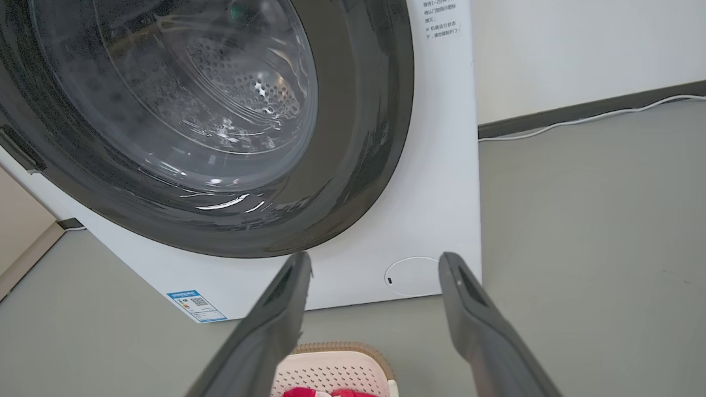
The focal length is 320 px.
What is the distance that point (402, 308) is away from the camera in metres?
0.533

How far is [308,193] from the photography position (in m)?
0.393

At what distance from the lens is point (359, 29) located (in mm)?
296

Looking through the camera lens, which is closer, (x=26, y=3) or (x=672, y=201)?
(x=26, y=3)

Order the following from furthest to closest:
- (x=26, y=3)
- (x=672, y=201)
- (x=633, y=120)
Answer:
(x=633, y=120), (x=672, y=201), (x=26, y=3)

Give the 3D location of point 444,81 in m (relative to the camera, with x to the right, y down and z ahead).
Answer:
(0.096, -0.122, 0.351)

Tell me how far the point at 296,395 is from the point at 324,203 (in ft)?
0.898

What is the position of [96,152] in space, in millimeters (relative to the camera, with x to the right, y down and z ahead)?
(-316, -55, 417)

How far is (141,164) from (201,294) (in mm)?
248

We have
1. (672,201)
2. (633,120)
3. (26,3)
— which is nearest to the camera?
(26,3)

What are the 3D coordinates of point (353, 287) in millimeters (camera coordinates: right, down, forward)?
(0, 152, 539)

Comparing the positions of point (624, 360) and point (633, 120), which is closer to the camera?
point (624, 360)

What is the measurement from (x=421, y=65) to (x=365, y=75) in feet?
0.219

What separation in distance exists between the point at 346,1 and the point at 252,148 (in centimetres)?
19.9

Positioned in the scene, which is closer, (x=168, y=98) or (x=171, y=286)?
(x=168, y=98)

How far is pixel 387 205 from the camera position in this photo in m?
0.438

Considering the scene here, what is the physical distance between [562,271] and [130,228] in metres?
0.615

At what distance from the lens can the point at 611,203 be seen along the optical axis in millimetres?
505

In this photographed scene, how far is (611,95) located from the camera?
2.357 ft

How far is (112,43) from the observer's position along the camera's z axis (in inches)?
14.35

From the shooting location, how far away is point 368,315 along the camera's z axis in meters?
0.554

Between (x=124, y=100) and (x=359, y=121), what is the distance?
0.282 m

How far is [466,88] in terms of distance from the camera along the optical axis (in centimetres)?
35.5
